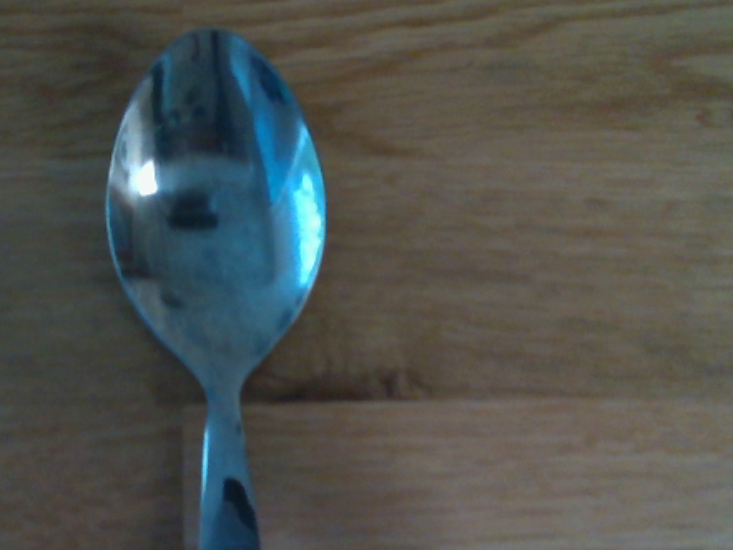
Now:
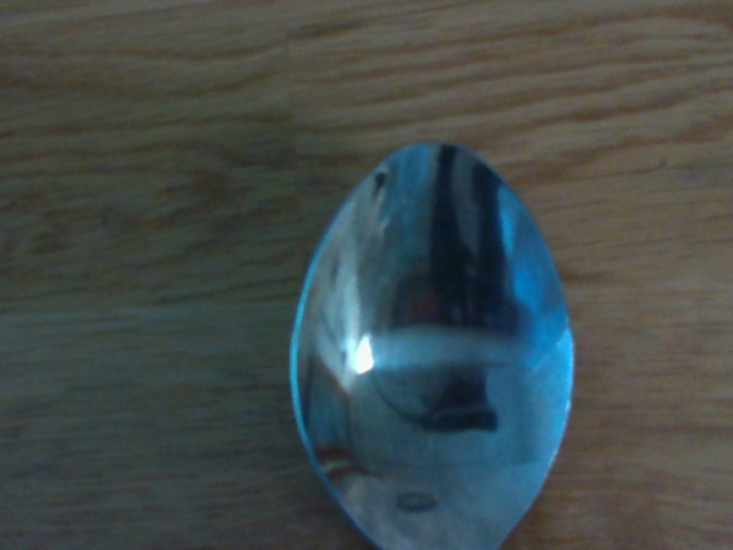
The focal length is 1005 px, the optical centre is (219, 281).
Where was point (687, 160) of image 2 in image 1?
[493, 63]
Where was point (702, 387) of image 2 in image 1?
[484, 242]
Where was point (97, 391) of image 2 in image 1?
[10, 226]
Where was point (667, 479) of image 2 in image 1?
[449, 309]
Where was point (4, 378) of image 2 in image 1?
out of view
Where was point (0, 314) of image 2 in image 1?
out of view
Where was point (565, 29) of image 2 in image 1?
out of view
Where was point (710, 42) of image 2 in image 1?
out of view
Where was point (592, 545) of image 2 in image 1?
[387, 356]
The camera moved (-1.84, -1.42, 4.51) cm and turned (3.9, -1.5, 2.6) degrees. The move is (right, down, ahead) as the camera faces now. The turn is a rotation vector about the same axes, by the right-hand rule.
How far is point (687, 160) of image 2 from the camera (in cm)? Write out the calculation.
In image 1: (493, 63)
Lens distortion: small
With the camera's turn undone = (493, 63) rotated by (-3.9, 1.5, -2.6) degrees = (509, 120)
Shift in x = 509 - 687 = -178 px
Pixels from centre = 509 - 219 = 290 px
Depth = (focal length · move right - pixels from centre · move ahead) / shift = (1005 · (-1.84) - 290 · 4.51) / (-178) = (-1849.2 - 1307.9) / (-178) = -3157.1 / (-178) = 17.7 cm
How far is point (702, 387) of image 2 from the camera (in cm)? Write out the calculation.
In image 1: (484, 242)
Lens distortion: small
With the camera's turn undone = (484, 242) rotated by (-3.9, 1.5, -2.6) degrees = (512, 298)
Shift in x = 512 - 702 = -190 px
Pixels from centre = 512 - 219 = 293 px
Depth = (focal length · move right - pixels from centre · move ahead) / shift = (1005 · (-1.84) - 293 · 4.51) / (-190) = (-1849.2 - 1321.43) / (-190) = -3170.63 / (-190) = 16.7 cm
